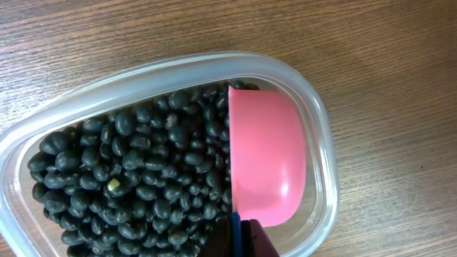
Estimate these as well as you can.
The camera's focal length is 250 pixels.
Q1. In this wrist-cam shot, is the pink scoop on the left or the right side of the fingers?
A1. Right, that's it.

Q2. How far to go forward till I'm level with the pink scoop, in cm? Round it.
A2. Something like 3 cm.

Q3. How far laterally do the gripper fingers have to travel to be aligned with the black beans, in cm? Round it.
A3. Around 6 cm left.

